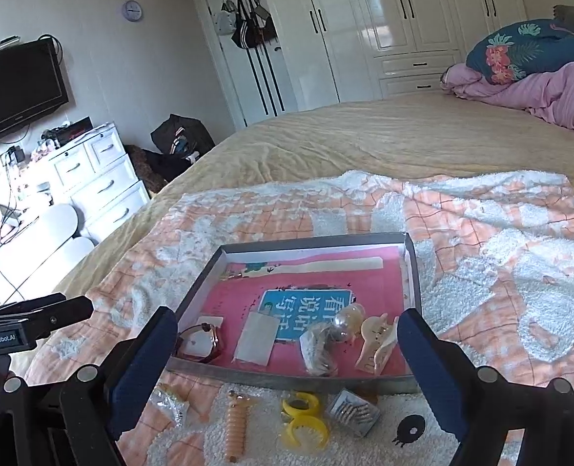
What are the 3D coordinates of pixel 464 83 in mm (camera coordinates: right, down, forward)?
(881, -739, 1157)

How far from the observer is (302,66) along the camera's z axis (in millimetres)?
2418

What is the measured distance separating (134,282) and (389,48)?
2.60m

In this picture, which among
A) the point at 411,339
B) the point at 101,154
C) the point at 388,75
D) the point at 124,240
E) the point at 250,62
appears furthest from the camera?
the point at 250,62

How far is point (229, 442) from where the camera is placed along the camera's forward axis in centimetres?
22.8

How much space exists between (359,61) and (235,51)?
155.5 cm

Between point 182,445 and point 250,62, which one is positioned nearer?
point 182,445

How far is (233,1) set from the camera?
8.538 ft

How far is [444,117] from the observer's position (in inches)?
39.44

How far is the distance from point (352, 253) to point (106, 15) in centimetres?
257.1

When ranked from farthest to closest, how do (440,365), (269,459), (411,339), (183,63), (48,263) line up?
(183,63) > (48,263) > (269,459) > (411,339) > (440,365)

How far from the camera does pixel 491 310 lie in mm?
275

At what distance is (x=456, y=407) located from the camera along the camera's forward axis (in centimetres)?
6.1

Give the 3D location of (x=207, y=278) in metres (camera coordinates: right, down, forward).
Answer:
(-0.123, 0.071, 0.452)

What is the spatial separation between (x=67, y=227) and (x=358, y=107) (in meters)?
1.60

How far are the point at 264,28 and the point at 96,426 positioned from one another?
11.578 ft

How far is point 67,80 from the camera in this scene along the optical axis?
136.9cm

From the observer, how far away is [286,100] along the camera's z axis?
126.62 inches

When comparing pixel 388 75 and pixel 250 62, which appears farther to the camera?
pixel 250 62

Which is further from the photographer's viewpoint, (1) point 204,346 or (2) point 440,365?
(1) point 204,346

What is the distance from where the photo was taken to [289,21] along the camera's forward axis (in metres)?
2.19

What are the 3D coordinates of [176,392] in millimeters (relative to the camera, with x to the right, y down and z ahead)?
(-127, 183, 292)

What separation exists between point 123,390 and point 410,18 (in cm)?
282.8
